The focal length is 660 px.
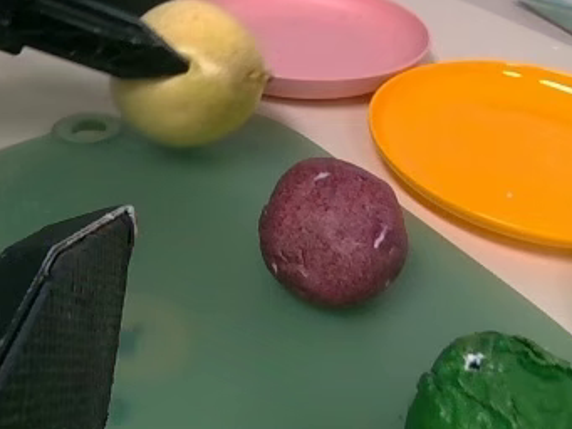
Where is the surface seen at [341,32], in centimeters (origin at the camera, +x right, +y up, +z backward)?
(4.4, 14.5, -51.9)

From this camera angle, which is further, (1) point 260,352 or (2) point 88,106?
(2) point 88,106

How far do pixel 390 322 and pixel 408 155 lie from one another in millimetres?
134

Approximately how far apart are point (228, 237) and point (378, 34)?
268 millimetres

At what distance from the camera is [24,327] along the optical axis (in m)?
0.07

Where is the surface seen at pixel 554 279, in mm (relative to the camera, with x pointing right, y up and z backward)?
(125, -30, -307)

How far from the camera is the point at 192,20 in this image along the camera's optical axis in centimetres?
30.3

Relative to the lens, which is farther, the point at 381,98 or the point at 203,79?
the point at 381,98

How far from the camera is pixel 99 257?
0.09 m

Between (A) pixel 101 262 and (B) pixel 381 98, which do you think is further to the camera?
(B) pixel 381 98

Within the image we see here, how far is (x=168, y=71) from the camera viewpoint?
11.72 inches

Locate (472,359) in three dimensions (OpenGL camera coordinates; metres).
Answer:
(0.057, -0.044, -0.202)

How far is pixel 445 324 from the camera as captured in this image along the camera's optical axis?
10.83 inches

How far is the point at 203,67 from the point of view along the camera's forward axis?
302 millimetres

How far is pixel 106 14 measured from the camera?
0.931 feet

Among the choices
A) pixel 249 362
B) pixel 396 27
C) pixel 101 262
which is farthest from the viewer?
pixel 396 27

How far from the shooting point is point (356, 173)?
0.27 m

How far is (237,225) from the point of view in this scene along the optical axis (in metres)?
0.32

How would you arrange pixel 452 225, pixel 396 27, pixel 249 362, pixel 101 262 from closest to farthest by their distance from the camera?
pixel 101 262, pixel 249 362, pixel 452 225, pixel 396 27

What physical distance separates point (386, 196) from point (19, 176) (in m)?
0.18

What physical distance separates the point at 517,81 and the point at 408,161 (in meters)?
0.14

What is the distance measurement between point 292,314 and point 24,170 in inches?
6.33

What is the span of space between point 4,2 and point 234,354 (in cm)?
17.2
